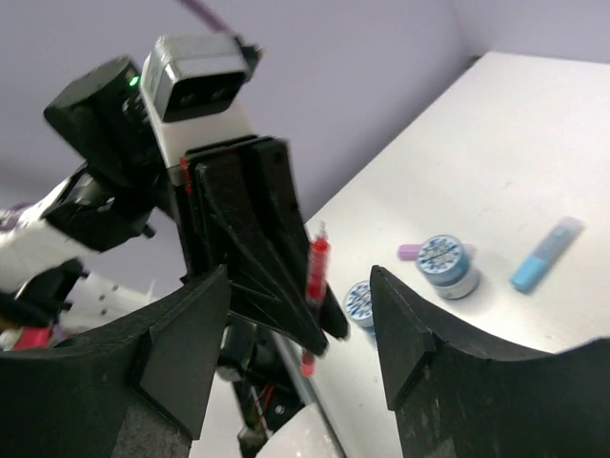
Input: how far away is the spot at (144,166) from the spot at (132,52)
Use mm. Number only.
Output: 457
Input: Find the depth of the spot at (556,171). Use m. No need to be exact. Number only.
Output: 0.55
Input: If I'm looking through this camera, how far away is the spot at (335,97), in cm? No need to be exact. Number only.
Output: 78
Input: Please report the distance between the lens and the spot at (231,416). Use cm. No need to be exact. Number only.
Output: 63
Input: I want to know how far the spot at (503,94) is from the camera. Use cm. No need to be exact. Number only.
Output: 70
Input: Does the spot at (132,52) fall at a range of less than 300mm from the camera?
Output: No.
